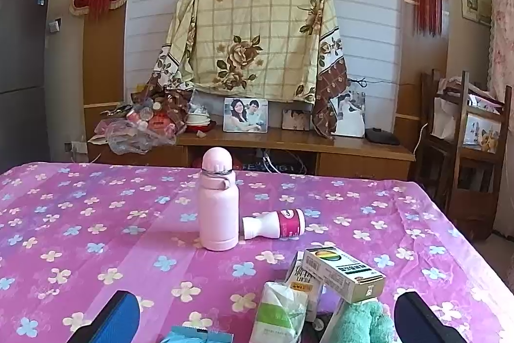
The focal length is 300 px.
The green towel at (362, 338) would fall on which page of a book spread, right or left, if the image is printed as-is?
Answer: right
Is the strip of image to the left of the green towel at (362, 338) narrower than the strip to its right?
Answer: no
